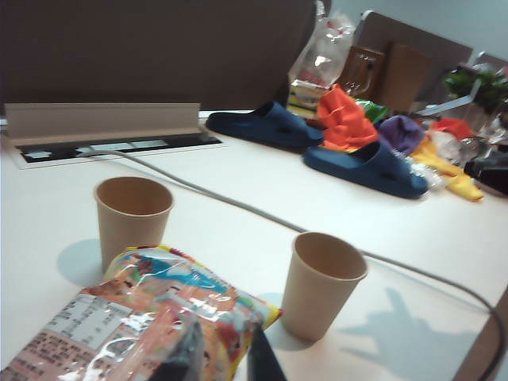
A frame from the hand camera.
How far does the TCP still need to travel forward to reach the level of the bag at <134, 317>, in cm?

8.6cm along the approach axis.

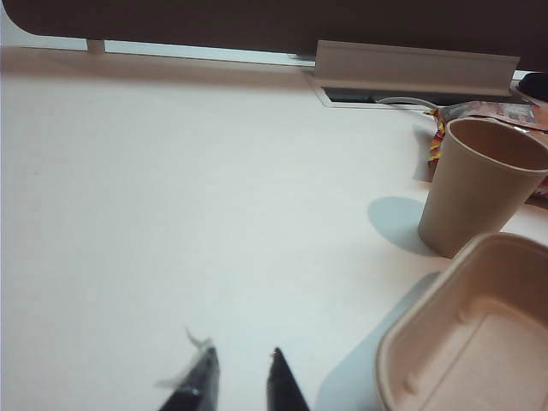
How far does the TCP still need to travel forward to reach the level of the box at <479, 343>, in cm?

11.4cm along the approach axis.

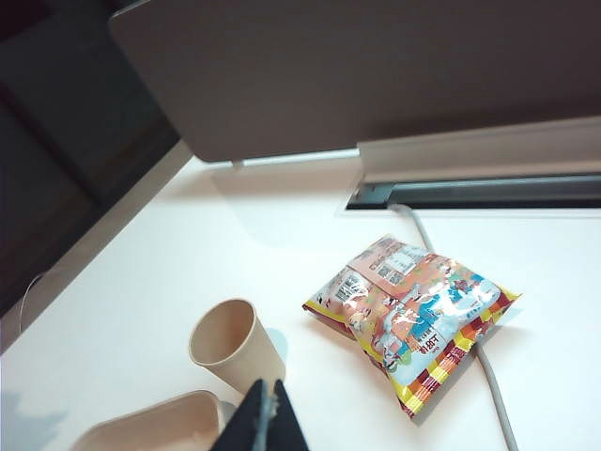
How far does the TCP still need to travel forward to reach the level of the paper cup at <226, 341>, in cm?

25.8cm along the approach axis.

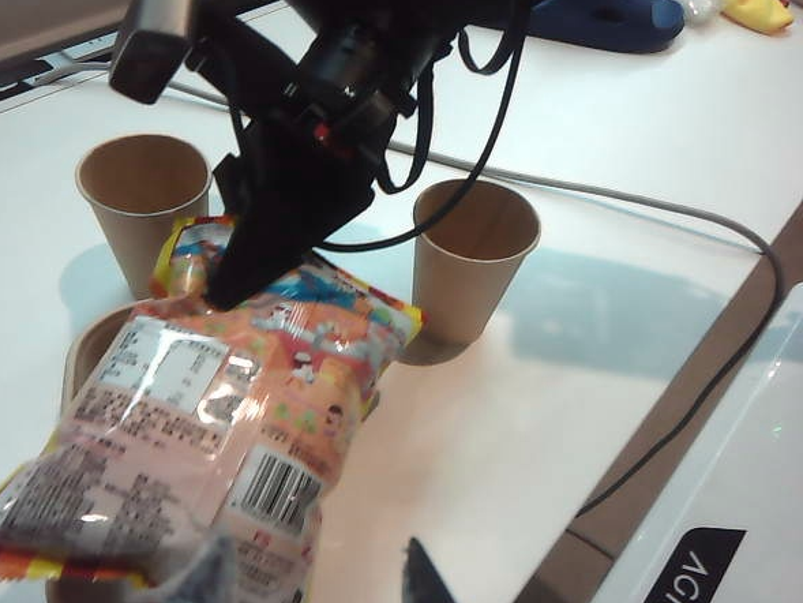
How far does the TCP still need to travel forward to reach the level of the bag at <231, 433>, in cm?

11.4cm along the approach axis.

